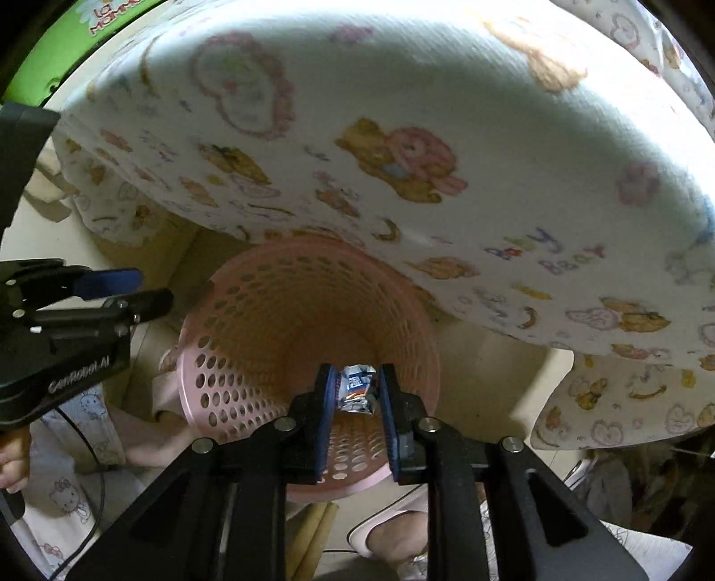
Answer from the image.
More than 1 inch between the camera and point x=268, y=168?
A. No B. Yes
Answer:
B
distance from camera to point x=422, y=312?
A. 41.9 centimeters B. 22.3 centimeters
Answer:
B
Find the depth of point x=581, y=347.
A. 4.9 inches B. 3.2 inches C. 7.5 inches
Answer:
A
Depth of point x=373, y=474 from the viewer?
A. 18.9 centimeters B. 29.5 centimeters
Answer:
A
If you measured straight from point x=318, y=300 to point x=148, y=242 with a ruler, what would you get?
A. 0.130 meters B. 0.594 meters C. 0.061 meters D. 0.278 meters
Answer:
D
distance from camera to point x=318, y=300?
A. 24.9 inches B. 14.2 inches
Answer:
B
